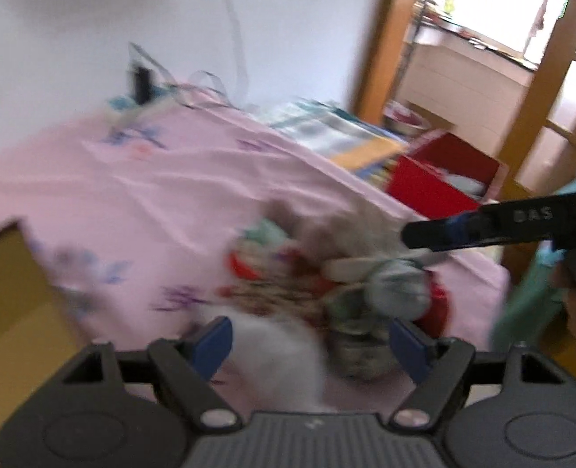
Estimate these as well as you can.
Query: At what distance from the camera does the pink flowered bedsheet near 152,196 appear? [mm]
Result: 402 mm
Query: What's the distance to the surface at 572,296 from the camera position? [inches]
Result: 5.3 in
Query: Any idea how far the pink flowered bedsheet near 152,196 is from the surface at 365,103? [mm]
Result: 1294 mm
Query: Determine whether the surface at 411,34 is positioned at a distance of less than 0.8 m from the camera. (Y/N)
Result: N
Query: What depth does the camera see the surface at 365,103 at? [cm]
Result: 143.7 cm
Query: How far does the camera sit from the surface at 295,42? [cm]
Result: 91.6 cm
